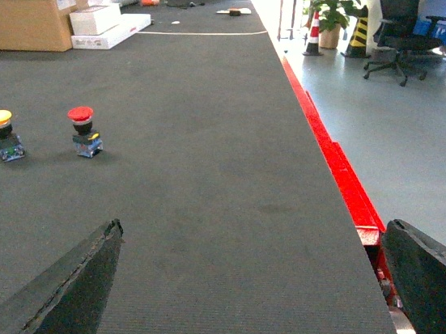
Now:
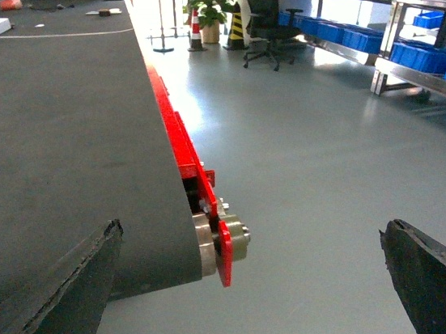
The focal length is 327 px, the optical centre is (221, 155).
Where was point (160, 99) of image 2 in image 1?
[313, 122]
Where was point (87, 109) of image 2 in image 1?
[231, 124]
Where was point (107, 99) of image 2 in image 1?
[251, 114]
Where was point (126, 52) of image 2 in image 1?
[264, 58]
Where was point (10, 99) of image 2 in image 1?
[154, 100]
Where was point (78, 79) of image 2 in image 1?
[217, 85]
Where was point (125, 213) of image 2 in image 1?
[297, 289]
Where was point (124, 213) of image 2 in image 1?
[296, 289]
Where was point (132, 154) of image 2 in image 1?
[293, 197]
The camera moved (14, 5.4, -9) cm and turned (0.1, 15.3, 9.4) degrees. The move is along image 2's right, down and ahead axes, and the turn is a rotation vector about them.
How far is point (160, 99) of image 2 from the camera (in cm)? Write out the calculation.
Same point in image 1: (313, 122)
Lens distortion: small
Corrected for the turn = (313, 122) rotated by (-0.1, -15.3, -9.4) degrees = (217, 117)
Disparity in x = 217 - 160 = 57 px
Pixels from centre = 217 - 221 = -4 px
Depth = (focal length * move right - pixels from centre * move ahead) / disparity = (327 * 14 - (-4) * (-9)) / 57 = (4578 - 36) / 57 = 4542 / 57 = 79.7 cm
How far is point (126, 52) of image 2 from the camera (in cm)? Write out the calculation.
Same point in image 1: (264, 58)
Lens distortion: small
Corrected for the turn = (264, 58) rotated by (-0.1, -15.3, -9.4) degrees = (160, 59)
Disparity in x = 160 - 126 = 34 px
Pixels from centre = 160 - 221 = -61 px
Depth = (focal length * move right - pixels from centre * move ahead) / disparity = (327 * 14 - (-61) * (-9)) / 34 = (4578 - 549) / 34 = 4029 / 34 = 118.5 cm
